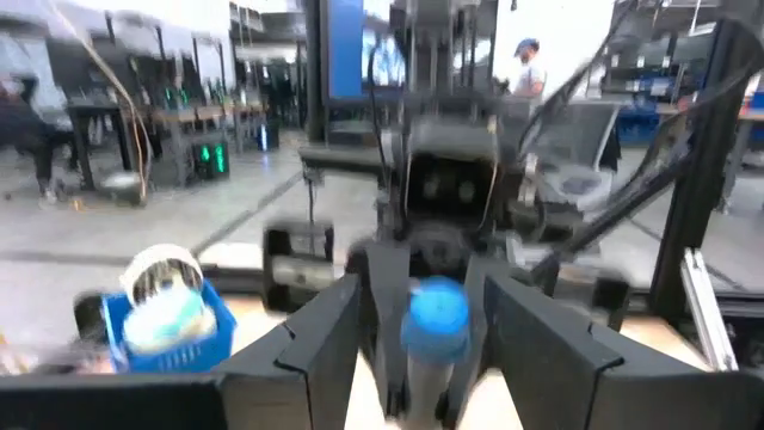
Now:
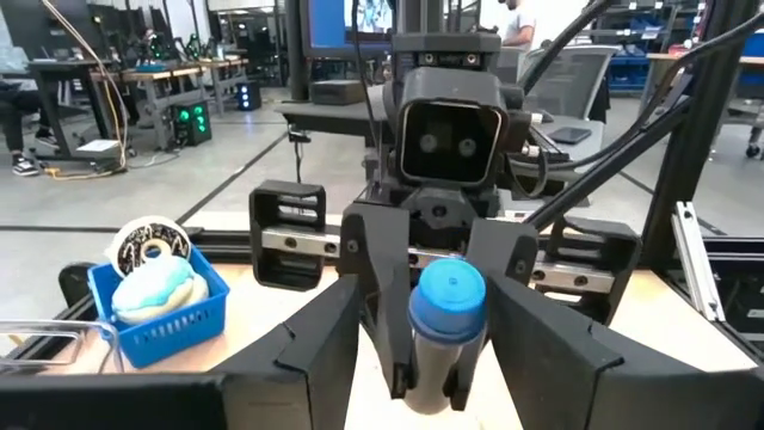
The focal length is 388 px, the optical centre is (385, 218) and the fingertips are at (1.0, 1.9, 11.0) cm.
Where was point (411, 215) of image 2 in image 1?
[412, 254]
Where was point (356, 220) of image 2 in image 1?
[363, 259]
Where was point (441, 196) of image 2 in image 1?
[441, 238]
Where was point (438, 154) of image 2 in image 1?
[442, 200]
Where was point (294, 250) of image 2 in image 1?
[303, 286]
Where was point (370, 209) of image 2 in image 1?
[374, 246]
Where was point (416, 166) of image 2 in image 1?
[420, 211]
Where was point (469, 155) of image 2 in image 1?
[471, 203]
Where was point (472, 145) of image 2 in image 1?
[473, 193]
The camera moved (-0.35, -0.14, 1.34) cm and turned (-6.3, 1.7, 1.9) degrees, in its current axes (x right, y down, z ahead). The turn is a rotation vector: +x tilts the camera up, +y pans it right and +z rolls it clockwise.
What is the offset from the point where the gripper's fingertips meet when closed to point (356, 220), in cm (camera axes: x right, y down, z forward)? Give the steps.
Match in image 1: (363, 259)
Lens distortion: small
With the camera's turn undone = (363, 259) rotated by (6.3, -1.7, -1.9) degrees = (352, 217)
Shift in x = 352 − 356 = -4 px, too small to triangulate
Depth by eye ≈ 17.3 cm
Right of the camera = (x − centre x) × depth / focal length = (356 − 385) × 17.3 / 388 = -1.3 cm
Down from the camera = (y − centre y) × depth / focal length = (220 − 218) × 17.3 / 388 = 0.1 cm
From the fingertips = (right, down, depth) − fingertips = (-1.3, 0.1, 17.3) − (1.0, 1.9, 11.0) = (-2.3, -1.8, 6.3) cm
Between the fingers? no
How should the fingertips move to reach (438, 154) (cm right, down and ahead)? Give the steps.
Match in image 1: (442, 200)
Lens distortion: small
With the camera's turn undone = (442, 200) rotated by (6.3, -1.7, -1.9) degrees = (430, 155)
Shift in x = 430 − 438 = -8 px, too small to triangulate
Depth by eye ≈ 18.9 cm
Right of the camera = (x − centre x) × depth / focal length = (438 − 385) × 18.9 / 388 = 2.6 cm
Down from the camera = (y − centre y) × depth / focal length = (154 − 218) × 18.9 / 388 = -3.1 cm
From the fingertips = (right, down, depth) − fingertips = (2.6, -3.1, 18.9) − (1.0, 1.9, 11.0) = (1.6, -5.0, 7.9) cm
Between the fingers? no
